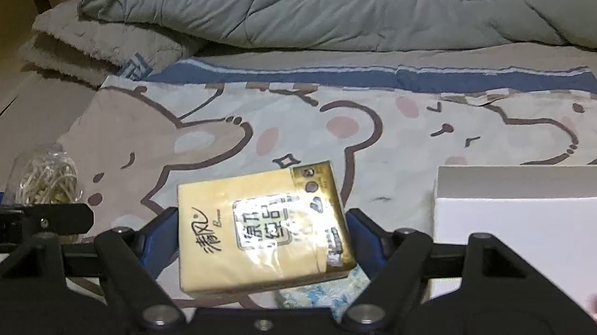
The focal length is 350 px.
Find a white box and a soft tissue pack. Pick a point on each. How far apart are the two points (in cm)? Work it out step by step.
White box: pixel (541, 215), depth: about 29.3 cm
Soft tissue pack: pixel (263, 229), depth: about 12.1 cm
Gap across the image: about 31.4 cm
Depth gap = 29.3 - 12.1 = 17.2 cm
Total distance = sqrt(gap across the image^2 + depth gap^2) = sqrt(31.4^2 + 17.2^2) = 35.8 cm
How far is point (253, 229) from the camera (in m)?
0.12
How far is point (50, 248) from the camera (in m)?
0.07
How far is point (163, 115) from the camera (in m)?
0.59
